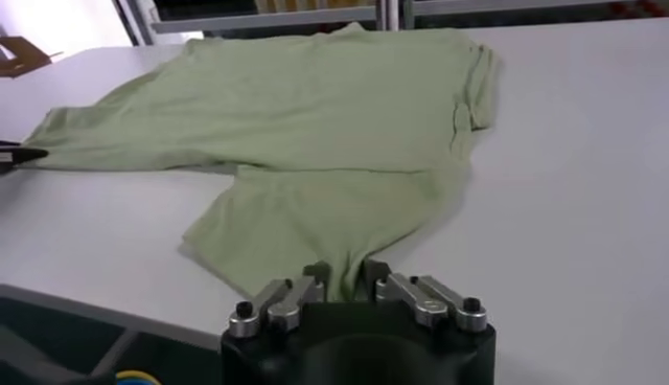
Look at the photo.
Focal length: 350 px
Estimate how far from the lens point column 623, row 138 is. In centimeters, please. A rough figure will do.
30cm

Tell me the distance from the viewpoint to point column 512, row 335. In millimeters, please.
199mm

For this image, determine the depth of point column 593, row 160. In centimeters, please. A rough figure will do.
29cm

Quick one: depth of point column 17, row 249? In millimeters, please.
308mm

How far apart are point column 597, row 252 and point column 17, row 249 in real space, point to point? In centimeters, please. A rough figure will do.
47cm

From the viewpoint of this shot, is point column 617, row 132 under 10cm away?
no

